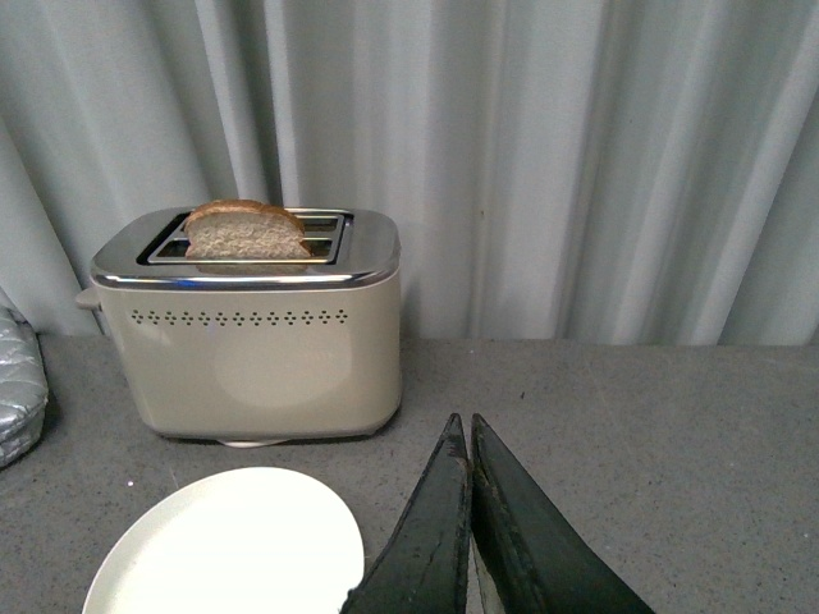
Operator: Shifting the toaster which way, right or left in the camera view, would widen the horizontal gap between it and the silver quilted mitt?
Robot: right
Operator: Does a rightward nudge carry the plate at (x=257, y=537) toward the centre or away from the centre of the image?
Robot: toward the centre
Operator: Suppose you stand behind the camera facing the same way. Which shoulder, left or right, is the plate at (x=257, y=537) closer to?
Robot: left
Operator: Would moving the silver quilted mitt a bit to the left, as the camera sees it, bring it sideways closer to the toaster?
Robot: no
